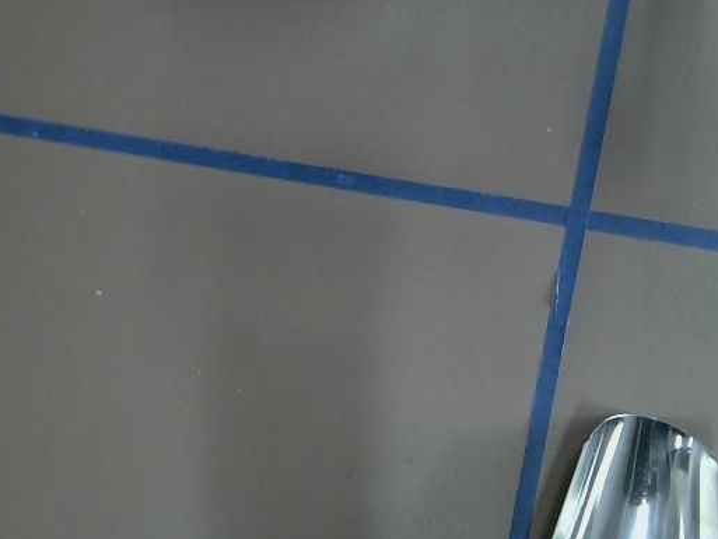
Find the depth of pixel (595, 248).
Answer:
32.4cm
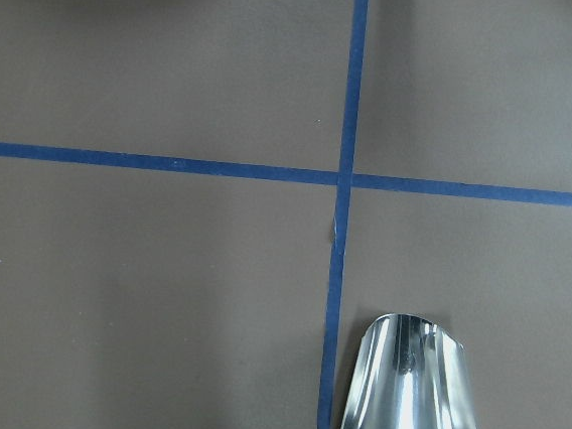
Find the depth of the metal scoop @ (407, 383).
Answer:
32.8cm
